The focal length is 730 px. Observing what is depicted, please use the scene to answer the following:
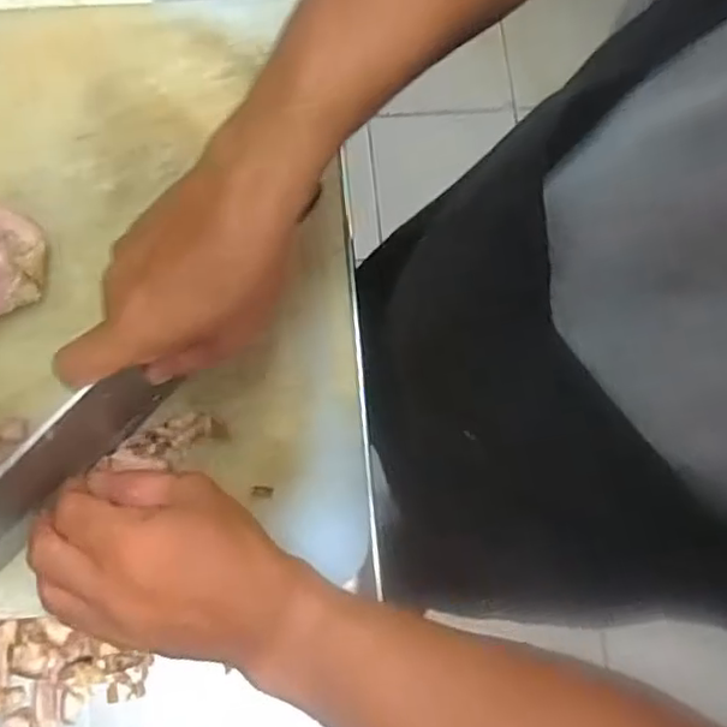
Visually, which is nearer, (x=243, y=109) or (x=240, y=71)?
(x=243, y=109)

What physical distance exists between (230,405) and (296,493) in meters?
0.064

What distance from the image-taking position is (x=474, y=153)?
3.118 feet

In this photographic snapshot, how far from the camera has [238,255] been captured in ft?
1.041

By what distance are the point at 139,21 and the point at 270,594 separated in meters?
0.381

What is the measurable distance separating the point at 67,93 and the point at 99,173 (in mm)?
63

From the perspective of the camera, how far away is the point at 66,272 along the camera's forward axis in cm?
43.9

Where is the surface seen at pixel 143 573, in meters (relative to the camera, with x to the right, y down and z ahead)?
(-0.106, 0.099, 0.348)

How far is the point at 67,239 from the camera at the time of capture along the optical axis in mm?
444

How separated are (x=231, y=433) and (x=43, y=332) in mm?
133

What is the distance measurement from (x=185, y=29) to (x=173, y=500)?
31.5 cm

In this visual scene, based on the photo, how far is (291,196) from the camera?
1.039 feet

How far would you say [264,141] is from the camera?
30.9 cm

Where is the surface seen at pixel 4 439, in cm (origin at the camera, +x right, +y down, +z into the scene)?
(-21.1, 4.4, 41.3)

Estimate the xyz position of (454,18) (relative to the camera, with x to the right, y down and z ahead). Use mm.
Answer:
(39, -151, 312)

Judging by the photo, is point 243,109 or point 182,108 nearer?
point 243,109

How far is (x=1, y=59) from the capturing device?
456 millimetres

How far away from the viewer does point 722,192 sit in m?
0.230

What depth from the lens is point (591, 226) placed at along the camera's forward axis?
0.909ft

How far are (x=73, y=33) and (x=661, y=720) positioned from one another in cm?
51.4
